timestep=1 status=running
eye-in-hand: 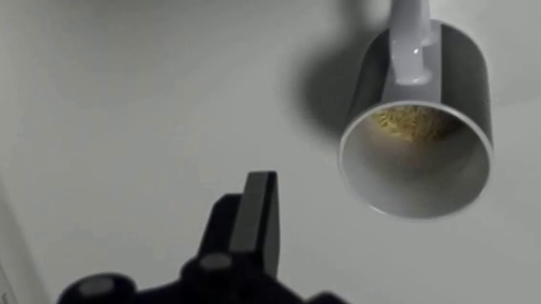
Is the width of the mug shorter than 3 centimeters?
No.
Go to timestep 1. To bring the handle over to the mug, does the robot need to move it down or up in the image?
down
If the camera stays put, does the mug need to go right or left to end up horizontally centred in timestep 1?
left
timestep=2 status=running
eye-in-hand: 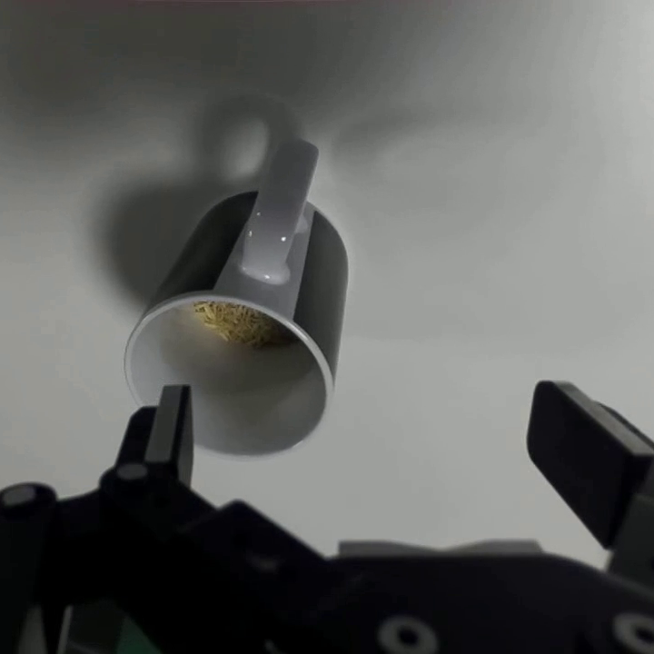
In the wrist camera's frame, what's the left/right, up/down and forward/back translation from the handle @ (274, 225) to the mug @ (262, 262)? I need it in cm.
0.4 left / 1.2 down / 1.0 forward
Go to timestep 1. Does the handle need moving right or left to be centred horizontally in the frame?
left
